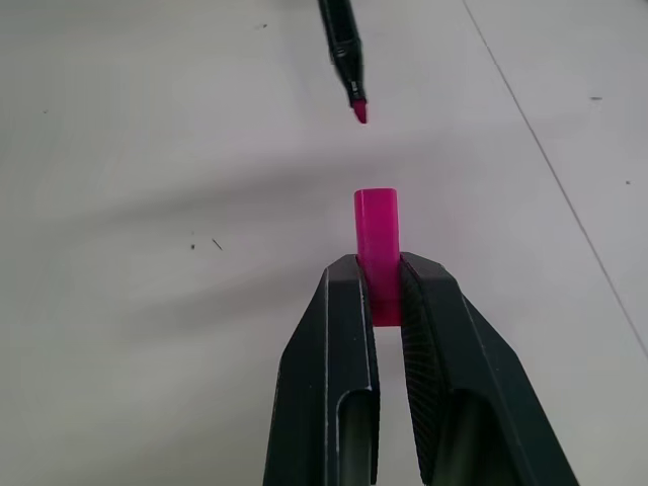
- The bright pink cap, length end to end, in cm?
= 3.2
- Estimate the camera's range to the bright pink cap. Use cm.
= 9.4
